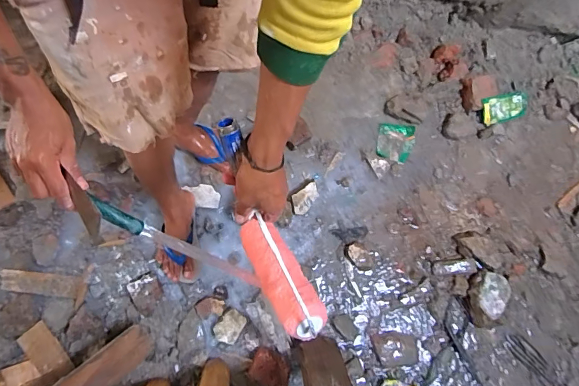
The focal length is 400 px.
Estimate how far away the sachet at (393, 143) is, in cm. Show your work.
Edges: (397, 123), (397, 163)
Real span ~ 11.6 cm
Span in pixels = 163 - 123 = 40 px
Distance = focal length * real span / span in pixels = 400 * 11.6 / 40 = 116.0 cm
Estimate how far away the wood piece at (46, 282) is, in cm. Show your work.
Edges: (0, 279), (83, 287)
Real span ~ 22.2 cm
Span in pixels = sqrt((83 - 0)**2 + (287 - 279)**2) = 83 px
Distance = focal length * real span / span in pixels = 400 * 22.2 / 83 = 107.0 cm
